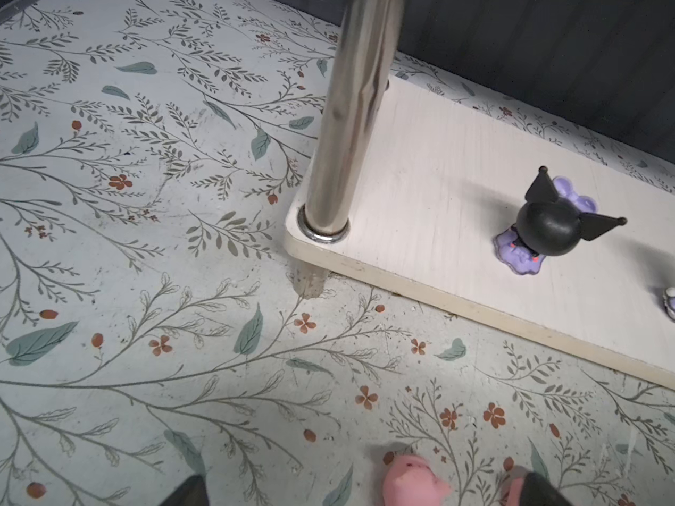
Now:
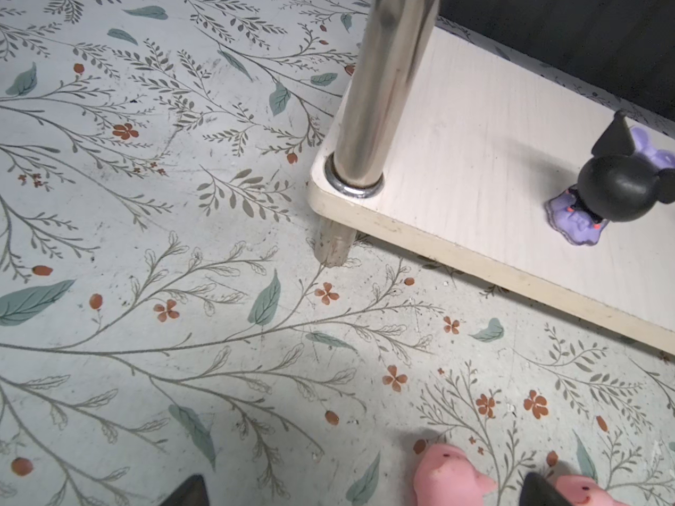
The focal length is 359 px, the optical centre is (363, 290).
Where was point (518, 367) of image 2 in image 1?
[479, 382]
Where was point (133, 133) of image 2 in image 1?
[127, 183]
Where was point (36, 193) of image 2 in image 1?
[41, 244]
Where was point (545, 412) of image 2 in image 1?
[503, 422]
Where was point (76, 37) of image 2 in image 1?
[74, 95]
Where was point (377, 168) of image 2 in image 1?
[342, 217]
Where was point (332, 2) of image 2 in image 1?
[309, 49]
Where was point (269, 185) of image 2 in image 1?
[251, 226]
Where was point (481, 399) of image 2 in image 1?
[445, 413]
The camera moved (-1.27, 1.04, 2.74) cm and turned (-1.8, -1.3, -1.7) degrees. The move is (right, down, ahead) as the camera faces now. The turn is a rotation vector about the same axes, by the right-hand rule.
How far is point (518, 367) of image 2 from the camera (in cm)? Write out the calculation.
Match in image 1: (479, 382)
Lens distortion: small
Without the rotation = (479, 382) rotated by (1.8, 1.3, 1.7) degrees = (485, 374)
Parallax in x = 485 - 518 = -33 px
Pixels from centre = 485 - 363 = 122 px
Depth = (focal length × move right - pixels from centre × move ahead) / parallax = (359 × (-1.27) - 122 × 2.74) / (-33) = (-455.93 - 334.28) / (-33) = -790.21 / (-33) = 23.9 cm
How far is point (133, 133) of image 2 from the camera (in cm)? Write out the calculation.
Match in image 1: (127, 183)
Lens distortion: small, but non-square pixels can throw off triangulation
Depth by eye ≈ 23.6 cm
